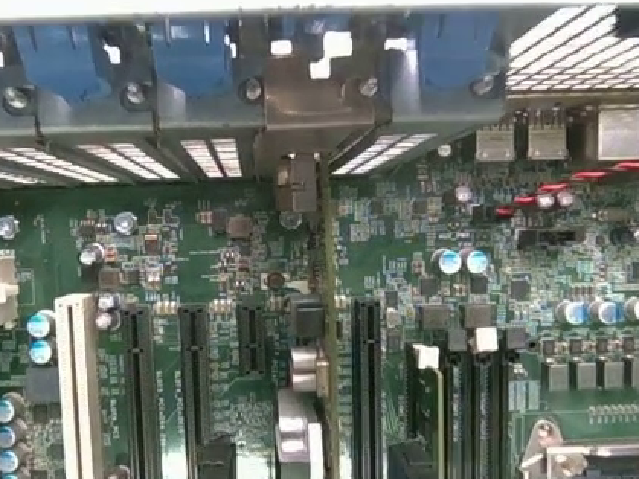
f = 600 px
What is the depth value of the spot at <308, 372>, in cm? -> 15.9
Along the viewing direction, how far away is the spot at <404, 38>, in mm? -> 106
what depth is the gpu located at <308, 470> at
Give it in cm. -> 14.3
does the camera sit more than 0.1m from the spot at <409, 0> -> nope
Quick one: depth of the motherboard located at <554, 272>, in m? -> 0.224
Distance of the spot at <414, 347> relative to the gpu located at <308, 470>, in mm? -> 74
